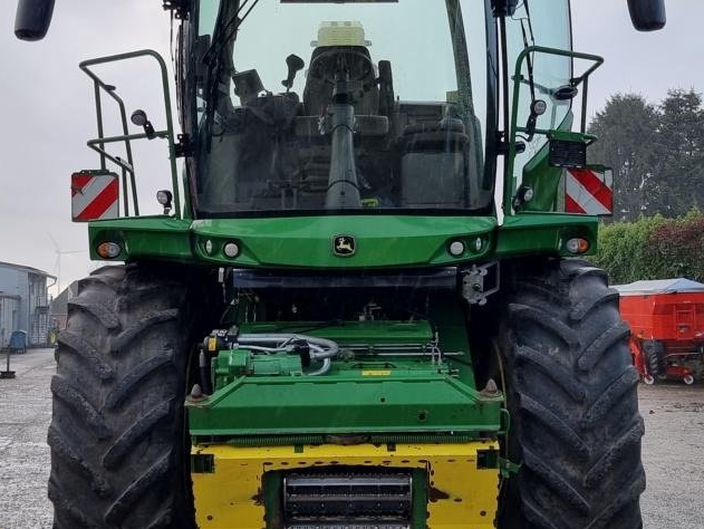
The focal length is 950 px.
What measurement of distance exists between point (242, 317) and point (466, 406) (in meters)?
1.35

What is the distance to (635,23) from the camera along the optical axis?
4258 mm

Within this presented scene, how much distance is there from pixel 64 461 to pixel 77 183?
1467mm

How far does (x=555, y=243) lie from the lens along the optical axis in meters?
3.74

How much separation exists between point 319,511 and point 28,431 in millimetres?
7689

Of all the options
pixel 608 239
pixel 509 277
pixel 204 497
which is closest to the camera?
pixel 204 497

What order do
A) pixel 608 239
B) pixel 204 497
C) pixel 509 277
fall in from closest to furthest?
pixel 204 497 < pixel 509 277 < pixel 608 239

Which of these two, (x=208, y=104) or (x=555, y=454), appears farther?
(x=208, y=104)

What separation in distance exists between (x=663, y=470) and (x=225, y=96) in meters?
5.09

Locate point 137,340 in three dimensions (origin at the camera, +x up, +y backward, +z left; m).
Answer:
(-0.29, -3.64, 0.82)

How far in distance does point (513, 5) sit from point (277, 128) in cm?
123

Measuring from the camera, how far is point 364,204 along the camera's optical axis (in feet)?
13.7

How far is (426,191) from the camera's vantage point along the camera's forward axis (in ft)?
13.9

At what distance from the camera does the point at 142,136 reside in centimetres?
435

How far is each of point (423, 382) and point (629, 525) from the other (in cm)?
100

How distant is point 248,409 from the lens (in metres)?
3.25

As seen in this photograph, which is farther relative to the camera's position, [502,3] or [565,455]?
[502,3]

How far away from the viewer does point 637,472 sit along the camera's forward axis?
11.7ft

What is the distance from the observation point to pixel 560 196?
14.8ft

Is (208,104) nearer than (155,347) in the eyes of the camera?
No

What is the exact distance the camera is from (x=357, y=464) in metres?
3.25

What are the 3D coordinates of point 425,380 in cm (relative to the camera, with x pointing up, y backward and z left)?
(-40, -333, -26)

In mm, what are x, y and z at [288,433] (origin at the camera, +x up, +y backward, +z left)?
(-577, -3248, 217)
